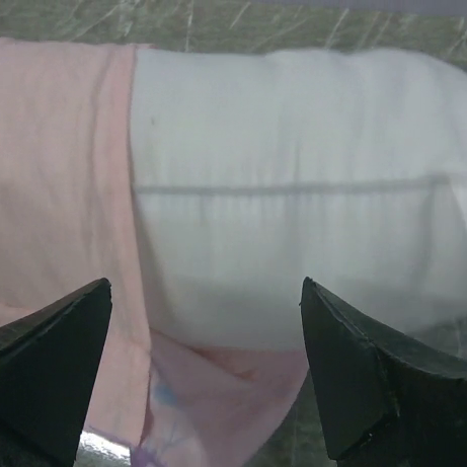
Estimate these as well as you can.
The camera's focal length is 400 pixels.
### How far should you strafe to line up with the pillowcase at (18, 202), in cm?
It comes to 9.3 cm left.

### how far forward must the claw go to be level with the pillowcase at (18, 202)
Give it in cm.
5.7 cm more.

